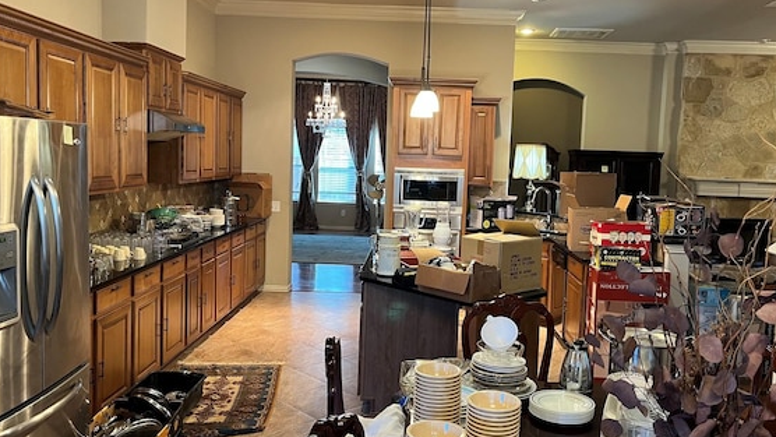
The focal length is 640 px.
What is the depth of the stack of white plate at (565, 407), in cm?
208.4
